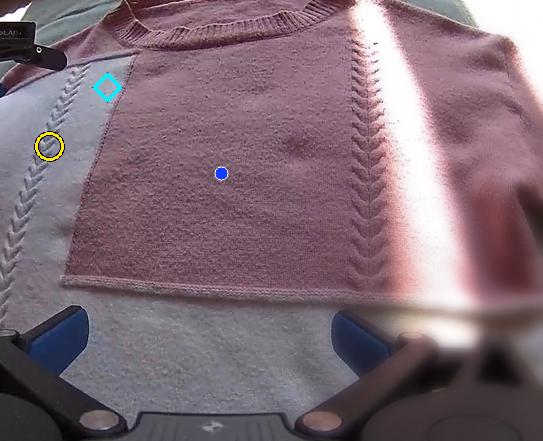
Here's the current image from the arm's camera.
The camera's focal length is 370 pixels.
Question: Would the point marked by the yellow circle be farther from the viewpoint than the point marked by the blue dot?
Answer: yes

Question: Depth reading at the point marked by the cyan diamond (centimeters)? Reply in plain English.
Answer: It's about 27.0 centimetres away.

